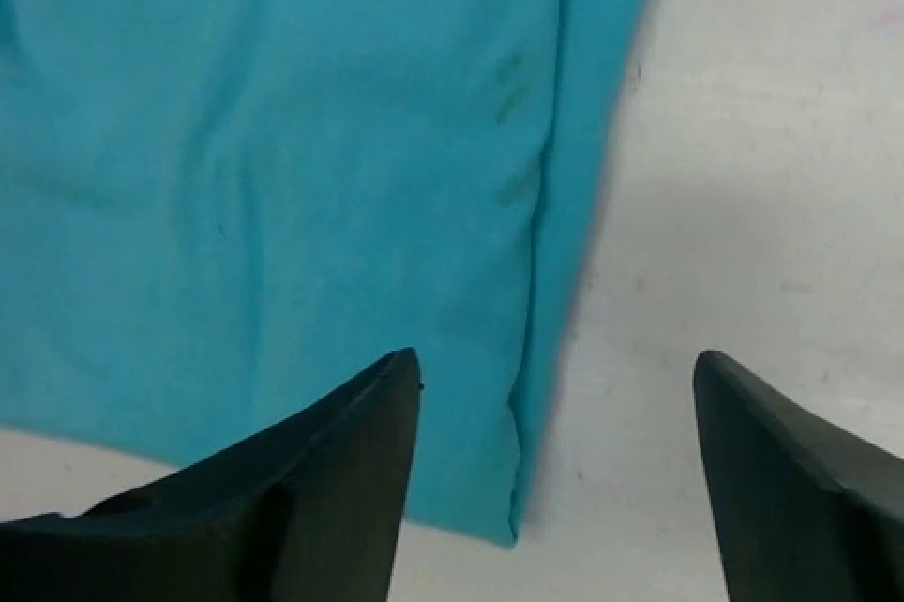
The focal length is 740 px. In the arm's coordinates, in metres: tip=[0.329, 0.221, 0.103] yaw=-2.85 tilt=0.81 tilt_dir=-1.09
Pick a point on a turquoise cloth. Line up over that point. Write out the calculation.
Turquoise cloth: pixel (299, 62)
Going straight down, the gripper lands at: (613, 311)
Offset right in the picture ~ -0.099 m
Offset up in the picture ~ 0.080 m
Picture right, in the arm's axes = (cos(yaw), sin(yaw)) = (cos(-2.85), sin(-2.85)) = (-0.958, -0.287)
Picture up, in the arm's axes = (-sin(yaw), cos(yaw)) = (0.287, -0.958)
Move = offset right * picture right + offset up * picture up = -0.099 * (-0.958, -0.287) + 0.080 * (0.287, -0.958) = (0.118, -0.048) m
Target = tip + move = (0.329, 0.221) + (0.118, -0.048) = (0.447, 0.173) m
Distance to move = sqrt(0.118**2 + (-0.048)**2) = 0.127 m
Already lined up (within 0.02 m)? 0.127 >= 0.02, so no
